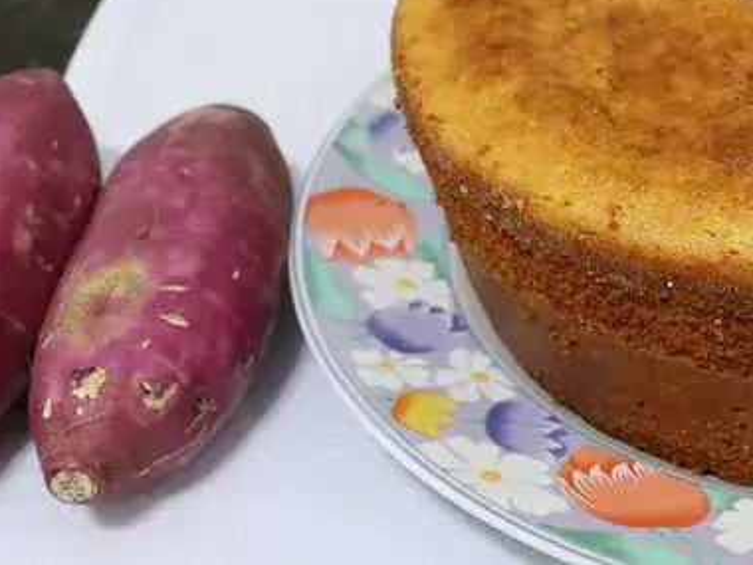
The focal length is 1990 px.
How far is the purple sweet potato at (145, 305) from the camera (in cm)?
54.4
